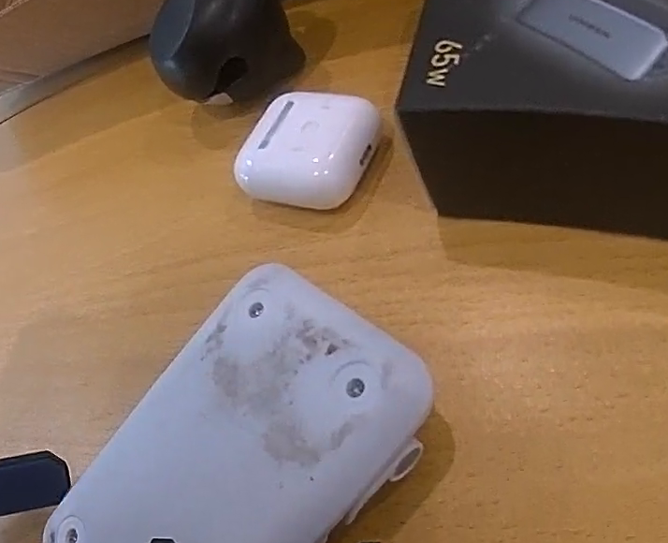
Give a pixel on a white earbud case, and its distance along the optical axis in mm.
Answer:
(307, 148), 179 mm

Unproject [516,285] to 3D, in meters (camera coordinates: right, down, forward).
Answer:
(0.049, 0.002, 0.150)

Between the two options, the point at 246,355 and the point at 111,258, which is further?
the point at 111,258

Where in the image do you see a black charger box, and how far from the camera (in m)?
(606, 102), 0.116 m

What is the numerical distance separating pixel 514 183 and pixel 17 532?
0.648 ft

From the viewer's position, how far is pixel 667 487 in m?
0.111

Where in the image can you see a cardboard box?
(46, 8)

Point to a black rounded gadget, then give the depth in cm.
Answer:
[224, 26], 19.5 cm

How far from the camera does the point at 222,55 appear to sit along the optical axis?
0.656 ft

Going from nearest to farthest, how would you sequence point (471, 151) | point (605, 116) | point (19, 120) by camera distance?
point (605, 116), point (471, 151), point (19, 120)

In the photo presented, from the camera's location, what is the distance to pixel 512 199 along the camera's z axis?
15.1 centimetres

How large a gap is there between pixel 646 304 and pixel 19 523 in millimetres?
214

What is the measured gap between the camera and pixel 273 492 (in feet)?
0.371

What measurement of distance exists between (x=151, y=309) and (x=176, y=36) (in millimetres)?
103

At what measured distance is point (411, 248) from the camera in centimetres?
16.9

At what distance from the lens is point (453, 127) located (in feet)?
0.442

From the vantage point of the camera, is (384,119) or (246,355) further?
(384,119)

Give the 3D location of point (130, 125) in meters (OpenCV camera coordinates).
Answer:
(-0.098, -0.076, 0.269)

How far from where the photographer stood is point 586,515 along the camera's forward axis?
0.114 m

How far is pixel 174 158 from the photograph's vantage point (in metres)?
0.239

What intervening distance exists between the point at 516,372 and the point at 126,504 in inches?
3.98
